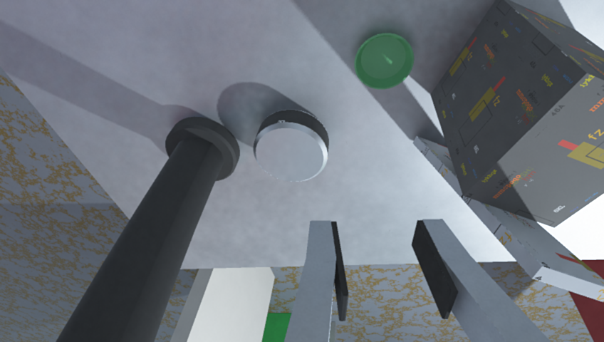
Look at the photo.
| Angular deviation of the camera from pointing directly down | 42° |
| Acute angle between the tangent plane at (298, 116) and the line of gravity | 0° |
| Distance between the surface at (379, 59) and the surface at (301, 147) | 0.119 m |
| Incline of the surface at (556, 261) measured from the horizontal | 71° |
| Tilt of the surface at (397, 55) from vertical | 90° |
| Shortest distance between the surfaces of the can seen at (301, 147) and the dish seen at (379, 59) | 0.067 m |
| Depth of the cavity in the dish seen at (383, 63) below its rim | 0.010 m |
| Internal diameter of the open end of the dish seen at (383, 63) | 0.052 m |
